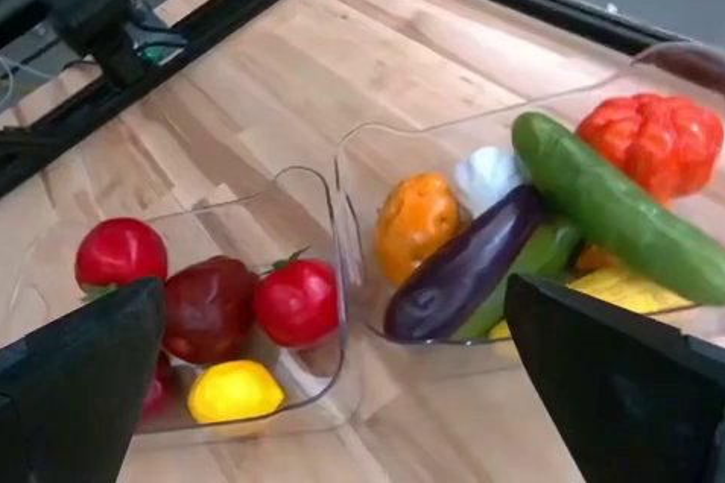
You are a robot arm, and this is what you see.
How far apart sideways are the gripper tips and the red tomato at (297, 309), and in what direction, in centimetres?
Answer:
Left: 1.1 centimetres.
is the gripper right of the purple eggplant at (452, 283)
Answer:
Nope.
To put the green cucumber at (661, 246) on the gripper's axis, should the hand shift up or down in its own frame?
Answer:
Down.
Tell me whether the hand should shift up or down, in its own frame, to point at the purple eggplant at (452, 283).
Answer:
Down.
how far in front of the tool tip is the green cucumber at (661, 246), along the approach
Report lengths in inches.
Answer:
~5.3 inches.
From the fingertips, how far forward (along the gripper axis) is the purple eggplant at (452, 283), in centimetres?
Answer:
~17.2 centimetres.
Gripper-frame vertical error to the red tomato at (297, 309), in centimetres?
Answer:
Down: 12.9 centimetres.
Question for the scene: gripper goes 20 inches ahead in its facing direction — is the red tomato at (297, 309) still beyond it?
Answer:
Nope.
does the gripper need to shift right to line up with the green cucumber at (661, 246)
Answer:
Yep.
